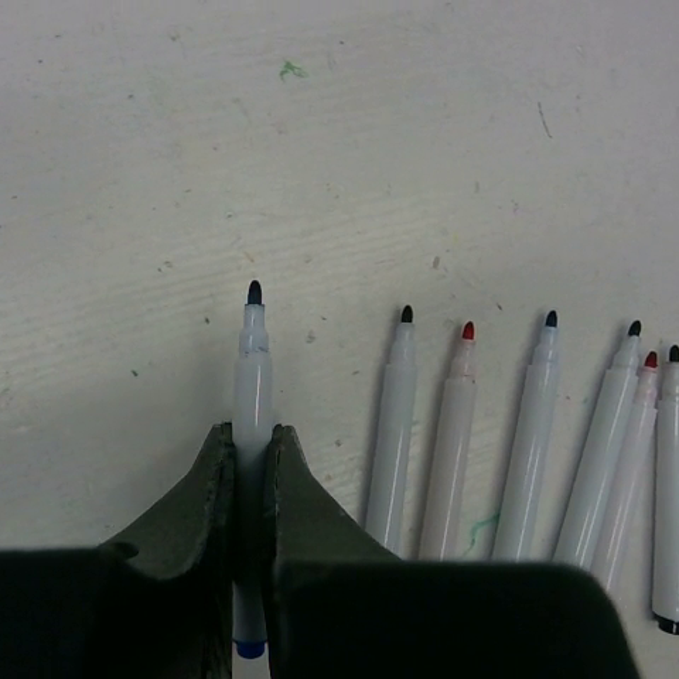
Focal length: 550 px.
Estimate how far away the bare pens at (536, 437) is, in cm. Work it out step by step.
Physical span ≈ 1.0 cm
Edges: (515, 434), (549, 439)
Span in pixels = √((549 − 515)² + (439 − 434)²) = 34 px
Depth = focal length × physical span ÷ span in pixels = 550 × 1.0 ÷ 34 = 16.2 cm
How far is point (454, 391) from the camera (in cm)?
16.1
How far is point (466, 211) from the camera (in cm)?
16.5
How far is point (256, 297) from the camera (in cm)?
14.9
